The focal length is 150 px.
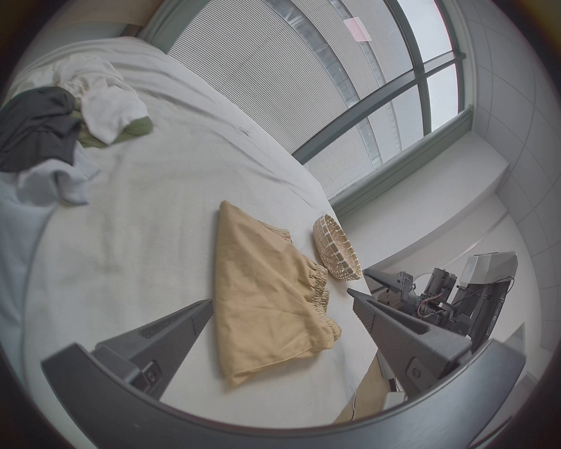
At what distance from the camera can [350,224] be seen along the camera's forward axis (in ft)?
6.304

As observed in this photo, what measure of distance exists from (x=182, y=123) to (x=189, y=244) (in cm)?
32.3

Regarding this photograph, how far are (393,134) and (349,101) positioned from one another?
64.6 centimetres

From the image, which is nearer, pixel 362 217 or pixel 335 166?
pixel 335 166

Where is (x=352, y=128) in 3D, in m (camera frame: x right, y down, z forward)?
(0.655, -0.867, 1.144)

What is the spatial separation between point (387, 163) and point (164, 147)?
6.469ft

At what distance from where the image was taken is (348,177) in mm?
1618

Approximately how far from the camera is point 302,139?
4.223 ft

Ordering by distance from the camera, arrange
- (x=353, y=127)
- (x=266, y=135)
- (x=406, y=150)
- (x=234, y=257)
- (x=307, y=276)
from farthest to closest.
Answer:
(x=406, y=150), (x=353, y=127), (x=266, y=135), (x=307, y=276), (x=234, y=257)

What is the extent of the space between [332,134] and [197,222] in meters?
1.359

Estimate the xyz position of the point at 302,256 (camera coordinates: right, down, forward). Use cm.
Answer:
(4.6, 6.6, 31.0)

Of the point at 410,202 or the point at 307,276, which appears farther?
the point at 410,202

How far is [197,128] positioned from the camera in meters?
0.333

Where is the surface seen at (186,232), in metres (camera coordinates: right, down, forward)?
(-0.135, 0.012, 0.196)

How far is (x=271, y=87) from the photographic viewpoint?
0.870 meters

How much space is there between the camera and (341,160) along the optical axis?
1.419 meters

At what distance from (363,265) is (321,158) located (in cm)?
137.9

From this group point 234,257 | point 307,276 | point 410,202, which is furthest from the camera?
point 410,202

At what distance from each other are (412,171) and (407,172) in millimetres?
103

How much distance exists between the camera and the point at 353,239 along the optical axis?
6.111 feet

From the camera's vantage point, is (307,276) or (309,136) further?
(309,136)

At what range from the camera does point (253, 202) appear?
0.366m

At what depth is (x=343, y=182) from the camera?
5.469ft
